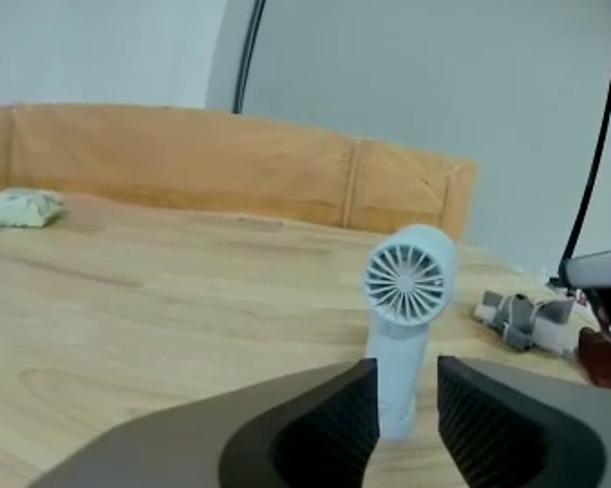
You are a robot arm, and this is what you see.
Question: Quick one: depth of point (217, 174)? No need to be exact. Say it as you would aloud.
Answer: Seventy-eight centimetres

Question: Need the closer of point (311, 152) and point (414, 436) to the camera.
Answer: Point (414, 436)

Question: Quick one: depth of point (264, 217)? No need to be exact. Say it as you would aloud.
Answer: Eighty centimetres

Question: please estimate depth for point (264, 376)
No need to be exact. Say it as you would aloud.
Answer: Twenty-seven centimetres

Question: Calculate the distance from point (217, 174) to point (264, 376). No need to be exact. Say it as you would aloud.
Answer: Sixty-three centimetres

